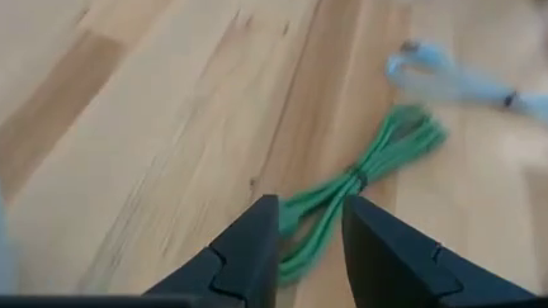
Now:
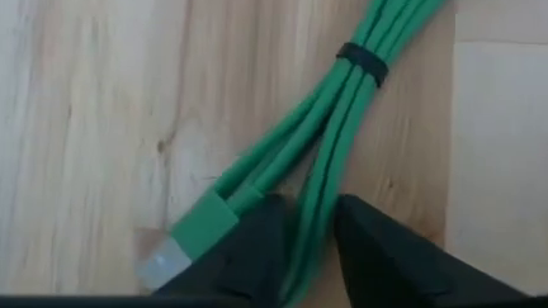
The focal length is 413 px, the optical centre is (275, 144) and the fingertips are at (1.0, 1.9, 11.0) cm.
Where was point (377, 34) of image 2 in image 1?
[367, 164]
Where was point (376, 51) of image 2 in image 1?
[366, 171]
